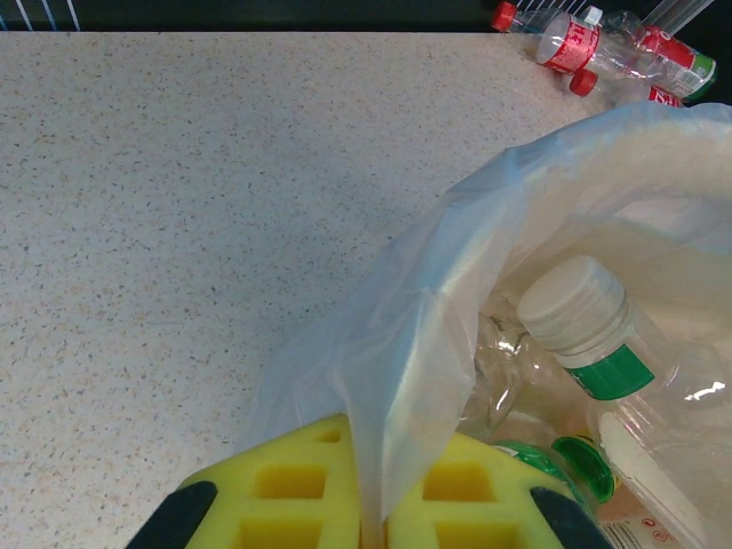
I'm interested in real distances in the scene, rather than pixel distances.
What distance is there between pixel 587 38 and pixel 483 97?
0.152m

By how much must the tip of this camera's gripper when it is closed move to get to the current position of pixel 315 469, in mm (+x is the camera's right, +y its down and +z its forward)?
(-9, -4, -24)

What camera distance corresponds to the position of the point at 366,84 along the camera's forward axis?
48.8cm

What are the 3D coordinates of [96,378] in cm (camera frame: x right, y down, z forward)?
(-19.5, 7.6, 32.0)

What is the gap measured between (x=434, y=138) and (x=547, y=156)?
0.410 m

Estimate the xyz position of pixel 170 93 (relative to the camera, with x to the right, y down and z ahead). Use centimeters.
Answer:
(-18.1, -16.8, 41.1)

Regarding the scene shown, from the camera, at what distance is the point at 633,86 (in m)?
0.609

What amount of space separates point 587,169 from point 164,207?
351 millimetres

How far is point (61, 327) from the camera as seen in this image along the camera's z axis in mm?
322

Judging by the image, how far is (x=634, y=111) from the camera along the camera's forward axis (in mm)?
111

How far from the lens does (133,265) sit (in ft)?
1.154

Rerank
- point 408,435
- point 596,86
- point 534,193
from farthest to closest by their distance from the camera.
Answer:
point 596,86 > point 534,193 > point 408,435

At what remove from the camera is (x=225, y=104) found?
0.425 metres

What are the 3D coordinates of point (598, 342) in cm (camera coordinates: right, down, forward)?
(7.8, 2.3, 14.8)

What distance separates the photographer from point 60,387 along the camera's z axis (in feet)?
1.019

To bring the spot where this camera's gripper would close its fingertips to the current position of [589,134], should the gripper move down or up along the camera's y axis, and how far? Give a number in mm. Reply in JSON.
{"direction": "up", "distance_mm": 68}

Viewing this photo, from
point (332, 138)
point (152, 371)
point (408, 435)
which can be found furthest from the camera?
point (332, 138)

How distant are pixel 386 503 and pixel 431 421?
1.5cm

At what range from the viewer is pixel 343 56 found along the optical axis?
1.611 feet

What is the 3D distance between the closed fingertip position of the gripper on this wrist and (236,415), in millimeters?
278

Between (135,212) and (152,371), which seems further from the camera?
(135,212)

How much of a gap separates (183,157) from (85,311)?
154 mm

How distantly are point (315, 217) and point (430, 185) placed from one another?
134 mm

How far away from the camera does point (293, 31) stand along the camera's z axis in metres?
0.480

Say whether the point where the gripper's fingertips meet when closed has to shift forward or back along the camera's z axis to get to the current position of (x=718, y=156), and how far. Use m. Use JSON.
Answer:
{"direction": "forward", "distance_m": 0.029}

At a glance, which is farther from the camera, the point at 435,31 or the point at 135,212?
the point at 435,31

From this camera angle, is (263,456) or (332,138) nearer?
(263,456)
